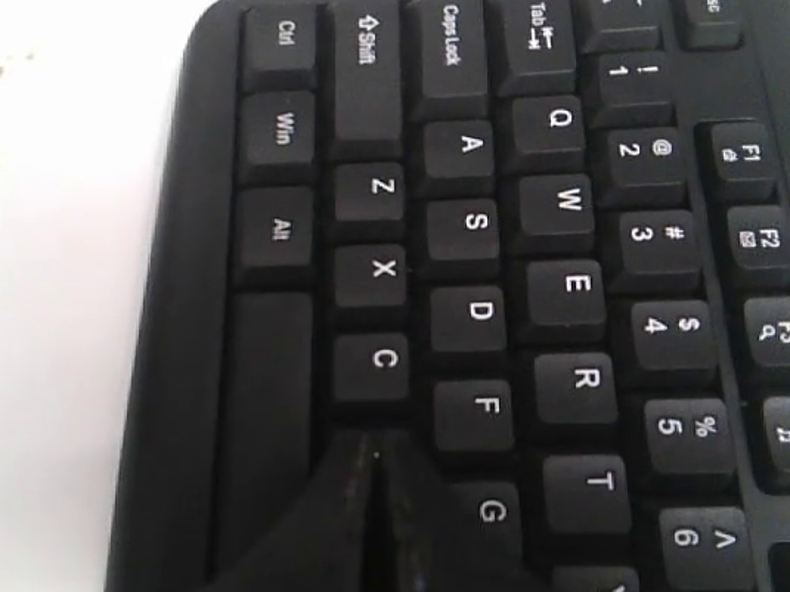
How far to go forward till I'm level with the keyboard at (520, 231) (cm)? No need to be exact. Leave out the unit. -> 4
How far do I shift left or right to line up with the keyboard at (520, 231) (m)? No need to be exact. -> 0.03 right
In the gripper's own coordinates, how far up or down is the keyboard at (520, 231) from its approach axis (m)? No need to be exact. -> 0.04 up
